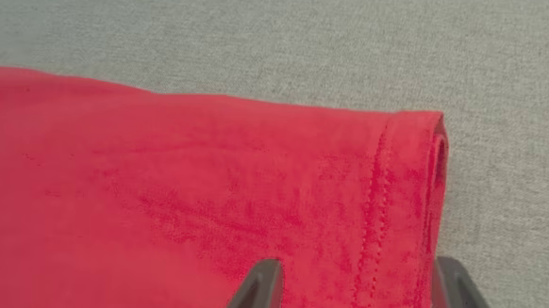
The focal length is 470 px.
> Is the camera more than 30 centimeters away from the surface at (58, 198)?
no
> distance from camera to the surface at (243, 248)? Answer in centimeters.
14.0
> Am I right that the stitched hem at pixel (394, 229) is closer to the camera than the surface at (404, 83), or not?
yes
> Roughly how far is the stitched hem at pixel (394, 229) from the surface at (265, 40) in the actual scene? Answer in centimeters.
14.1
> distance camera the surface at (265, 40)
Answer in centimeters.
24.0
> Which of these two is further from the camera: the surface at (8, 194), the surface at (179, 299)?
surface at (8, 194)
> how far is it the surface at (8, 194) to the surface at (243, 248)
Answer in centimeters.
8.5
